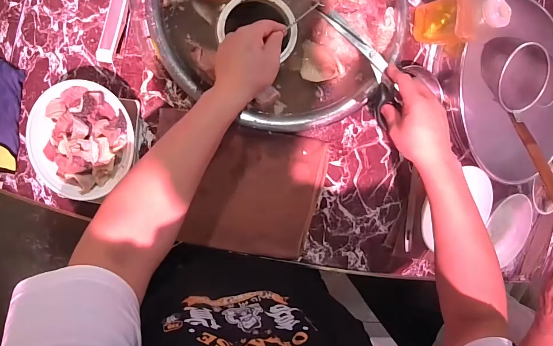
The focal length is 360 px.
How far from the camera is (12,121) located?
1.579 ft

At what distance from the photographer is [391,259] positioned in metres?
0.687

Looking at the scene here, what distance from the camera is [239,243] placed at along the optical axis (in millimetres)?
612

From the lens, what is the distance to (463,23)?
1.445 ft

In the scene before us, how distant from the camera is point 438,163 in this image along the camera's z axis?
413 millimetres

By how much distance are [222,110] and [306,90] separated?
0.227m

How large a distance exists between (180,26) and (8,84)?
31.8 centimetres

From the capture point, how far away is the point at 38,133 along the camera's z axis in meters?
0.444

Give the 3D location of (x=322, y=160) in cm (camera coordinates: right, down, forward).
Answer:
(7.7, -2.1, 60.0)

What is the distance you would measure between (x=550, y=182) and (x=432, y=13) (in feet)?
1.137

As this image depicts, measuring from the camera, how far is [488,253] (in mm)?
382

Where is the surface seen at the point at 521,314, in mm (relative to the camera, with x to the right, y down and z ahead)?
(557, 328, 613)

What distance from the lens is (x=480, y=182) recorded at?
60.2 centimetres

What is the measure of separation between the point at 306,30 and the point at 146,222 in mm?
391

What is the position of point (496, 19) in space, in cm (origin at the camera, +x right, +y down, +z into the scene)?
(30.3, -19.9, 38.0)

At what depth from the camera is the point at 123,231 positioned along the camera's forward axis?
329mm

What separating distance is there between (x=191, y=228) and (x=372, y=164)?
13.22 inches
